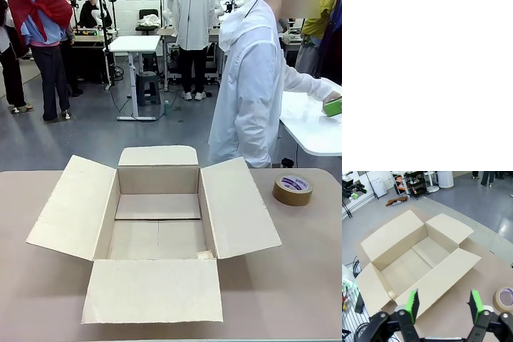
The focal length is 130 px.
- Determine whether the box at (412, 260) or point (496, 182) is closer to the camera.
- The box at (412, 260)
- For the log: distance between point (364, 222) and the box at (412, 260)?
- 2.76 m
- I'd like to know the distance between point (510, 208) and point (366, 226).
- 3.19 m
